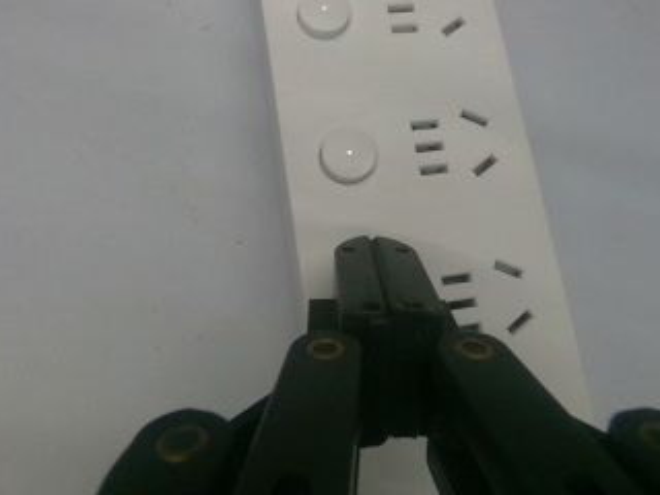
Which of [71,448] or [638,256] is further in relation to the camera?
[638,256]

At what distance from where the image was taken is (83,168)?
144 millimetres

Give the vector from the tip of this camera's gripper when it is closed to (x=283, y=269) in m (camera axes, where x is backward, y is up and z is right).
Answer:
(-0.031, 0.000, -0.021)

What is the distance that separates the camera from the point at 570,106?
168mm

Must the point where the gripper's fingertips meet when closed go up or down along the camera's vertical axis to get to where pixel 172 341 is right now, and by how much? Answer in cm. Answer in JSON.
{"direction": "down", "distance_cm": 2.2}

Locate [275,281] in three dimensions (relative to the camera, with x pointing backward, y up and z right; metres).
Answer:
(-0.143, -0.011, -0.017)

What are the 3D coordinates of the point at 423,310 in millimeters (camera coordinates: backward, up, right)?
(-72, -10, 15)

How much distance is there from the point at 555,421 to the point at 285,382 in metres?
0.04

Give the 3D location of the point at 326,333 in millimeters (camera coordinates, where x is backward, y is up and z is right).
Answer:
(-73, -14, -1)

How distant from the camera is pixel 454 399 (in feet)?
0.21

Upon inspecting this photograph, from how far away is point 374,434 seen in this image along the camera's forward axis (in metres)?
0.08

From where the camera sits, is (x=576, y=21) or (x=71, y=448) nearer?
(x=71, y=448)

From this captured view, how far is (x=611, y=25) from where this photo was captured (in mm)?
178

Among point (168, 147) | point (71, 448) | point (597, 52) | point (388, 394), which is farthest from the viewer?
point (597, 52)

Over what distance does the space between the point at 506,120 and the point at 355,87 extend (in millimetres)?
44

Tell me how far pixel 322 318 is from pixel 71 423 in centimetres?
9.3

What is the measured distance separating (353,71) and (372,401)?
0.09m

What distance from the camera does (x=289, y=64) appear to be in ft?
0.41

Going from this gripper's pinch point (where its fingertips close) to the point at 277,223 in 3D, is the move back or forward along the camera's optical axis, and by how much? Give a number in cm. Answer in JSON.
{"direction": "forward", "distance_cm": 3.4}

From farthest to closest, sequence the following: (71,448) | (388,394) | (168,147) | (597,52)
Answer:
(597,52) → (168,147) → (71,448) → (388,394)

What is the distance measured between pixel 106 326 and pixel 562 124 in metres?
0.17

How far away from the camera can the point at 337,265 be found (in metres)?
0.09

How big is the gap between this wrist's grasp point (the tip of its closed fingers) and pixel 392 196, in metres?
0.02

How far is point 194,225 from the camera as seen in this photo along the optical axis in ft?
0.47

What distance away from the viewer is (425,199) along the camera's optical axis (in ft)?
0.40

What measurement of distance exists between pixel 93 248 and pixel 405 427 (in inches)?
4.38
